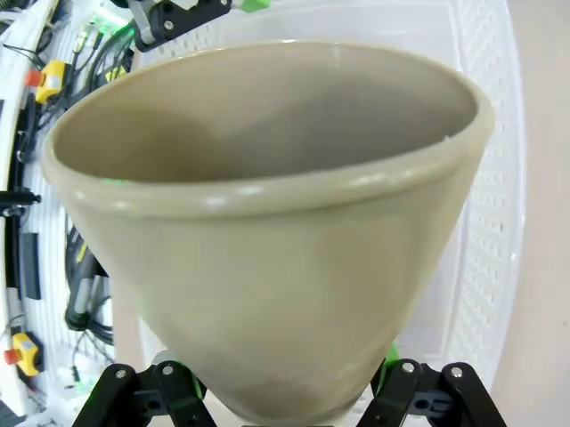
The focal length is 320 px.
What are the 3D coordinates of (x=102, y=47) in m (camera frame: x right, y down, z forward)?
(-0.341, -0.325, 0.463)

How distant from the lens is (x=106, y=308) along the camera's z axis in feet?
1.595

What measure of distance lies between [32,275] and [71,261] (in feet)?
0.618

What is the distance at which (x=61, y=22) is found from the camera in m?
0.582

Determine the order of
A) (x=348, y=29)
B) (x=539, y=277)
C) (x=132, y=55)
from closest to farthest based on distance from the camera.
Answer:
1. (x=539, y=277)
2. (x=348, y=29)
3. (x=132, y=55)

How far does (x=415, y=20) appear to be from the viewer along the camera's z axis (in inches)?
8.45

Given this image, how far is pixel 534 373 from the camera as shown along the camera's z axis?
0.587 feet

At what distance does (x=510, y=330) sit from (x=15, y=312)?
36.61 inches

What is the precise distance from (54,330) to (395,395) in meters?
0.729

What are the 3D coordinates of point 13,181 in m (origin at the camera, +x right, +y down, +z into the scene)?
(-0.660, -0.102, 0.570)

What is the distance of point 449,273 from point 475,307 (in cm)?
3.3

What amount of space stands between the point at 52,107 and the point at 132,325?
0.531m

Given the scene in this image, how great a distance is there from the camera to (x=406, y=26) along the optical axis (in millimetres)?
217

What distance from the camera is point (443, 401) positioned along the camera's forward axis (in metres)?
0.080

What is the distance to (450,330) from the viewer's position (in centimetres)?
20.3

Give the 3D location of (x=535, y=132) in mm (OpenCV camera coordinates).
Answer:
(188, -69, 186)

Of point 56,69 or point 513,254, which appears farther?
point 56,69

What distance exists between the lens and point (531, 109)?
0.610ft

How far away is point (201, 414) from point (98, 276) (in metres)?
0.496

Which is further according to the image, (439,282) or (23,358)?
(23,358)

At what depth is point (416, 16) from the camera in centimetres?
21.4

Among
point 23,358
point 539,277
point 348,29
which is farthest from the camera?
point 23,358

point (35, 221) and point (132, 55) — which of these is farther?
point (35, 221)
